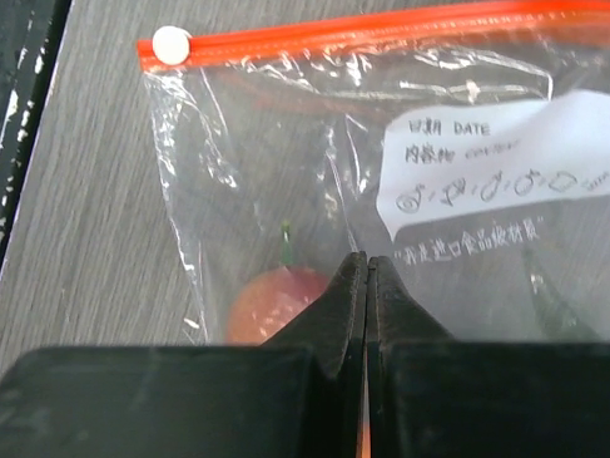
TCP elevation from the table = 10.1 centimeters
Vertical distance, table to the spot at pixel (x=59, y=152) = 0.0 centimeters
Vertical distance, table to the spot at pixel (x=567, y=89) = 5.0 centimeters
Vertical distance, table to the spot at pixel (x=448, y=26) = 5.5 centimeters
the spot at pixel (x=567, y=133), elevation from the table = 4.8 centimeters
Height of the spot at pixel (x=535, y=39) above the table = 5.1 centimeters
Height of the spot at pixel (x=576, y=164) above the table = 4.6 centimeters
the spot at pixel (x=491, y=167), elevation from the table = 4.6 centimeters
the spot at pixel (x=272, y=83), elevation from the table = 0.0 centimeters
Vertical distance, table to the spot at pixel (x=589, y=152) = 4.7 centimeters
